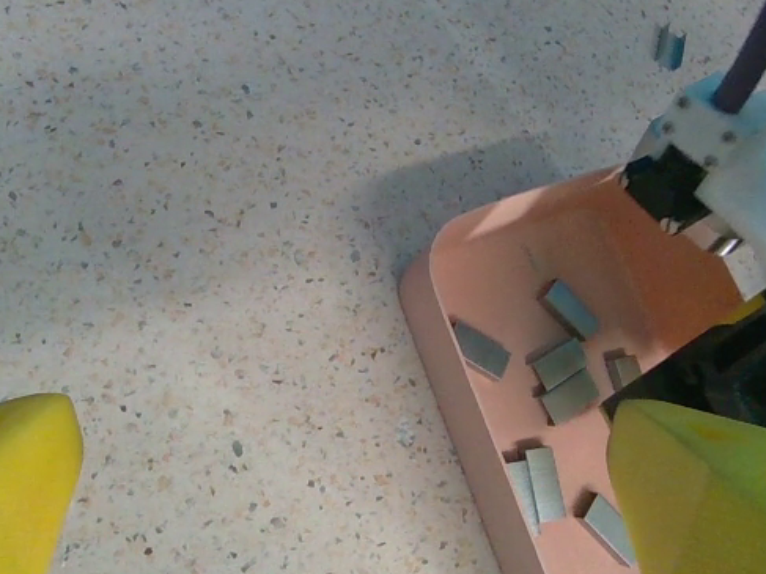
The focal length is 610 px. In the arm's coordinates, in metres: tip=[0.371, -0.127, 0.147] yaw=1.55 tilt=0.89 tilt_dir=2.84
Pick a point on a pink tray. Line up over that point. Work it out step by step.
Pink tray: at (656, 293)
Going straight down, the gripper lands at: (219, 436)
Offset right in the image ≈ 0.193 m
Offset up in the image ≈ 0.064 m
Image right, in the arm's axes = (cos(yaw), sin(yaw)) = (cos(1.55), sin(1.55)) = (0.021, 1.000)
Image up, in the arm's axes = (-sin(yaw), cos(yaw)) = (-1.000, 0.021)
Move = offset right · image right + offset up · image up = 0.193 · (0.021, 1.000) + 0.064 · (-1.000, 0.021) = (-0.060, 0.194) m
New position = tip + move = (0.371, -0.127) + (-0.060, 0.194) = (0.311, 0.067) m
Length of the move = √((-0.060)² + 0.194²) = 0.203 m
Lined up before moving (within 0.02 m)? 0.203 ≥ 0.02, so no
